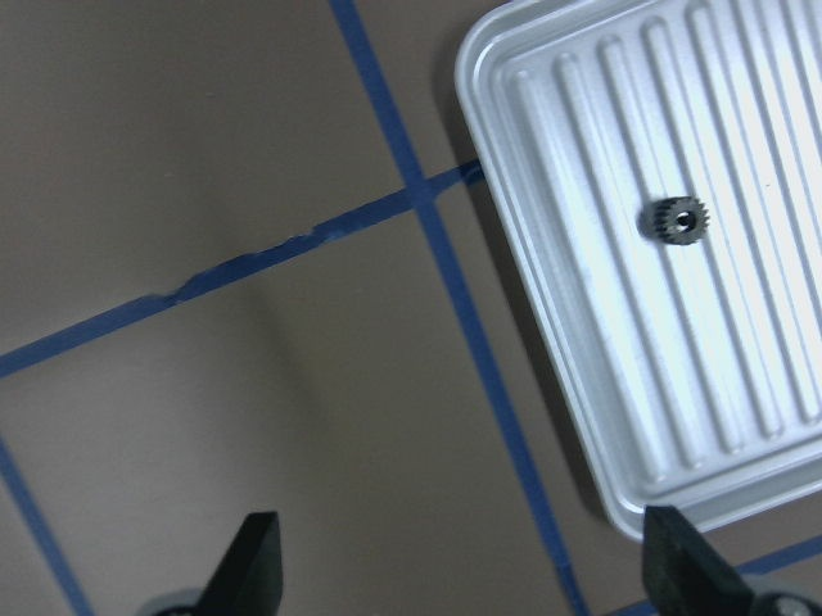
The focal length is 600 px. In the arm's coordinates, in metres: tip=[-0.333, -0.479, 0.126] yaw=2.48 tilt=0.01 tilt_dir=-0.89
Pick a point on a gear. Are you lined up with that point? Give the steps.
Gear: at (677, 218)
Going straight down, the gripper lands at: (441, 397)
Error right in the picture ≈ 0.104 m
Error up in the picture ≈ 0.083 m
Picture right, in the arm's axes = (cos(yaw), sin(yaw)) = (cos(2.48), sin(2.48)) = (-0.789, 0.614)
Picture up, in the arm's axes = (-sin(yaw), cos(yaw)) = (-0.614, -0.789)
Move = error right * picture right + error up * picture up = 0.104 * (-0.789, 0.614) + 0.083 * (-0.614, -0.789) = (-0.133, -0.002) m
New position = tip + move = (-0.333, -0.479) + (-0.133, -0.002) = (-0.466, -0.481) m
Distance to move = sqrt((-0.133)^2 + (-0.002)^2) = 0.133 m
Lined up (within 0.02 m)? 0.133 >= 0.02, so no
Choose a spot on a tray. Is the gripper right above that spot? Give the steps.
Tray: at (719, 386)
Going straight down, the gripper lands at: (441, 397)
Error right in the picture ≈ 0.133 m
Error up in the picture ≈ 0.003 m
Picture right, in the arm's axes = (cos(yaw), sin(yaw)) = (cos(2.48), sin(2.48)) = (-0.789, 0.614)
Picture up, in the arm's axes = (-sin(yaw), cos(yaw)) = (-0.614, -0.789)
Move = error right * picture right + error up * picture up = 0.133 * (-0.789, 0.614) + 0.003 * (-0.614, -0.789) = (-0.107, 0.079) m
New position = tip + move = (-0.333, -0.479) + (-0.107, 0.079) = (-0.440, -0.400) m
Distance to move = sqrt((-0.107)^2 + 0.079^2) = 0.133 m
Lined up (within 0.02 m)? 0.133 >= 0.02, so no
